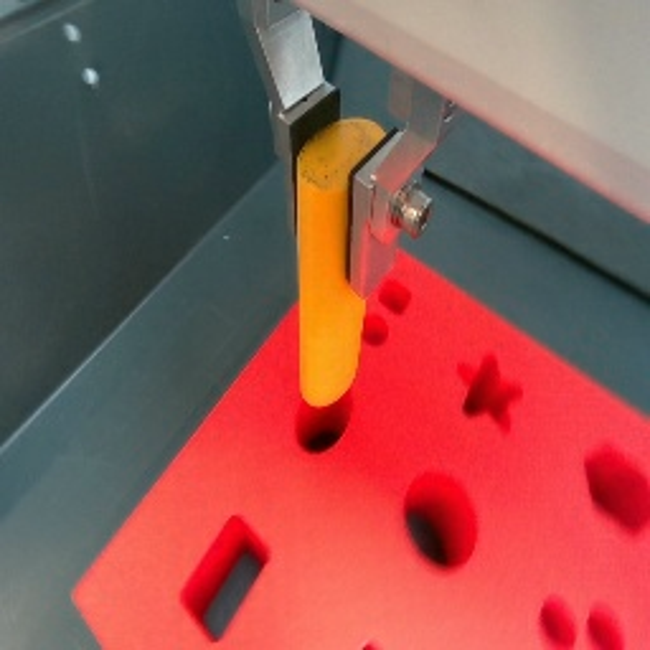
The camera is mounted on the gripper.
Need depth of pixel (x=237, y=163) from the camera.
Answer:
It's 34.9 centimetres away.
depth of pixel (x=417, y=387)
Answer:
Depth: 22.1 centimetres.
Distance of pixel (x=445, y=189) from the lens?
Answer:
Close to 38.1 centimetres.
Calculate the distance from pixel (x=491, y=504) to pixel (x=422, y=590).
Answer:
Roughly 4.8 centimetres.
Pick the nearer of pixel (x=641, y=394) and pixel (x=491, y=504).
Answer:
Pixel (x=491, y=504) sits closer.
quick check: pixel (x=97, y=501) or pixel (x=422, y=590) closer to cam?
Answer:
It's pixel (x=422, y=590).
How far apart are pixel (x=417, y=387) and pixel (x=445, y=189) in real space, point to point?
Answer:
I'd say 21.3 centimetres.
